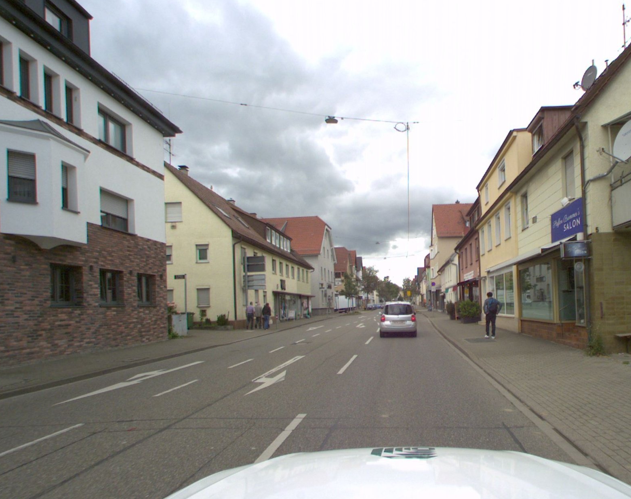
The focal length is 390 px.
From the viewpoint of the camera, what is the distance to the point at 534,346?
9.94 meters

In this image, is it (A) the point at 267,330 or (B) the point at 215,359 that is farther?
(A) the point at 267,330

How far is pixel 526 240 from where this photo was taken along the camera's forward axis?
1347cm

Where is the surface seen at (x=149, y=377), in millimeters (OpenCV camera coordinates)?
(-3760, 3001, 9906)

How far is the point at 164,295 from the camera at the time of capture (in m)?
18.5

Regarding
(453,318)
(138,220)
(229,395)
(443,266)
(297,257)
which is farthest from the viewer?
(297,257)

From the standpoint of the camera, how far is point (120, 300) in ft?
52.9

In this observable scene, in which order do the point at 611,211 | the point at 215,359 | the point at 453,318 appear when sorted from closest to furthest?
the point at 611,211 → the point at 215,359 → the point at 453,318

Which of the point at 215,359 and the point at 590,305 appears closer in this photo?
the point at 590,305

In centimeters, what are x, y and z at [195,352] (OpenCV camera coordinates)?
(-422, 379, 1528)

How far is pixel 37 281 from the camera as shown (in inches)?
506

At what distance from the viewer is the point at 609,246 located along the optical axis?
27.5ft

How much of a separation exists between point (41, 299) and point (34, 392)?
4.54 meters

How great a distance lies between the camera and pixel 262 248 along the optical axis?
105ft

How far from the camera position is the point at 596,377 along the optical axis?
6.03 meters

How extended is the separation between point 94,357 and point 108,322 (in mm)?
2155

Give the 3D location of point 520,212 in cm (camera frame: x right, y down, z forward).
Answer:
(801, -148, 1429)

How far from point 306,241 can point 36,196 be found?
42166 millimetres

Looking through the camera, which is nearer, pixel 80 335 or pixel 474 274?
pixel 80 335

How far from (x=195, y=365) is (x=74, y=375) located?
2.57 metres

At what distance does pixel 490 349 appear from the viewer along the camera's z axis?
10318mm

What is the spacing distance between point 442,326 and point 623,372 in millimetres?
15911

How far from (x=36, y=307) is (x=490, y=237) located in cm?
1831
